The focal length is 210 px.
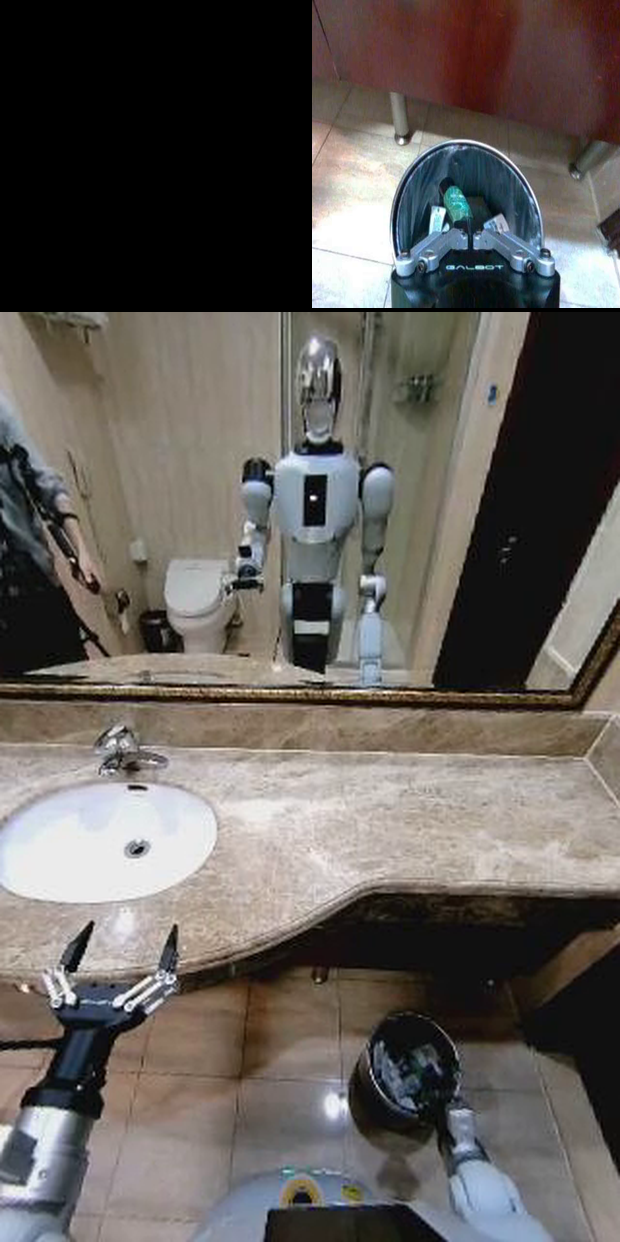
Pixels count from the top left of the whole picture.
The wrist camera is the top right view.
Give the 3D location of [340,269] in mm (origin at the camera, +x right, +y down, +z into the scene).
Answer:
(-297, 206, 481)

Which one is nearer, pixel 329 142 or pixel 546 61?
pixel 546 61

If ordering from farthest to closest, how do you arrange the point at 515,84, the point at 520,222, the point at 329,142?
the point at 329,142 > the point at 515,84 > the point at 520,222

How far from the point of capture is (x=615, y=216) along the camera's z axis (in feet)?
1.876

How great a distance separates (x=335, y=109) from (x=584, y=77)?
73.1 centimetres

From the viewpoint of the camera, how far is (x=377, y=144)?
65.5cm

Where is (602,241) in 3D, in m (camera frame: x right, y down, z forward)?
(0.387, 0.185, 0.606)

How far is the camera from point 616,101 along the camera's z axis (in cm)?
47.5

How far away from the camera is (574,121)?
1.691 feet

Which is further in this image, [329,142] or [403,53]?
[329,142]

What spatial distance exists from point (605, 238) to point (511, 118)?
378 millimetres

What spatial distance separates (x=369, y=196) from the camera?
1.882ft

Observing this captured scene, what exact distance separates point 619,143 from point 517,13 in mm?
381

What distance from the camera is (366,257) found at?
1.644 feet

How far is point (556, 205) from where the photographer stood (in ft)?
2.130

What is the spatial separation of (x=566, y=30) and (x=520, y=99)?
137 mm

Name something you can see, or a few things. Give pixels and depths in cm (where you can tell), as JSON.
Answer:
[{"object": "floor tiles", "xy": [319, 173], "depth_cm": 58.1}, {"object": "tiny green bottle", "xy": [456, 203]}, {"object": "dark cabinet", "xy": [462, 52], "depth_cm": 43.4}, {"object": "trash bin", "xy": [462, 145]}]

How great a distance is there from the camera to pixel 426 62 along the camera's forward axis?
452 mm
